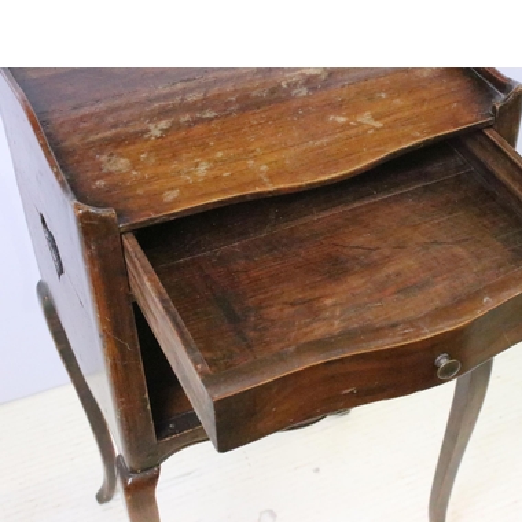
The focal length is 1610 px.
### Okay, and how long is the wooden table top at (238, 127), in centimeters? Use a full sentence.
The overall length of the wooden table top at (238, 127) works out to 33.3 centimeters.

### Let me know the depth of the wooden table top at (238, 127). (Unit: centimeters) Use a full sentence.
From the lens, the wooden table top at (238, 127) is about 117.7 centimeters away.

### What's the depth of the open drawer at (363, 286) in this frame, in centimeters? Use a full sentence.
The distance from the camera to the open drawer at (363, 286) comes out to 117.3 centimeters.

